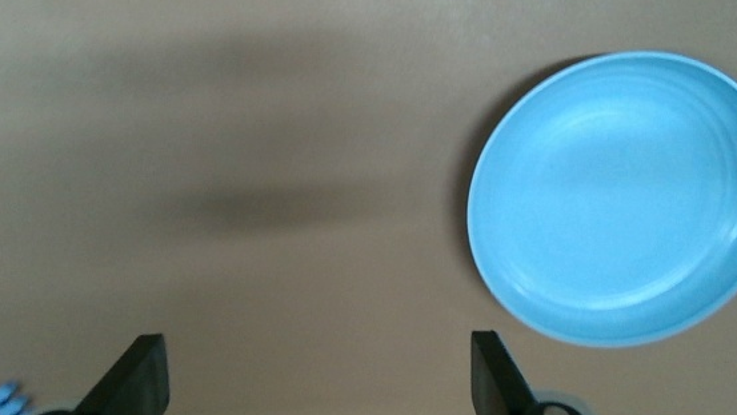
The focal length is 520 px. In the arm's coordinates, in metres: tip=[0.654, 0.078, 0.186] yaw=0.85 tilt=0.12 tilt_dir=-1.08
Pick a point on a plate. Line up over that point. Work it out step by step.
Plate: pixel (623, 202)
Where the gripper would land: (347, 175)
Offset right in the picture ≈ 0.184 m
Offset up in the picture ≈ -0.017 m
Picture right, in the arm's axes = (cos(yaw), sin(yaw)) = (cos(0.85), sin(0.85)) = (0.660, 0.751)
Picture up, in the arm's axes = (-sin(yaw), cos(yaw)) = (-0.751, 0.660)
Move = offset right × picture right + offset up × picture up = 0.184 × (0.660, 0.751) + (-0.017) × (-0.751, 0.660) = (0.134, 0.127) m
Goal = tip + move = (0.654, 0.078) + (0.134, 0.127) = (0.788, 0.205) m
Distance to move = √(0.134² + 0.127²) = 0.185 m
Lined up to begin with (within 0.02 m)? 0.185 ≥ 0.02, so no
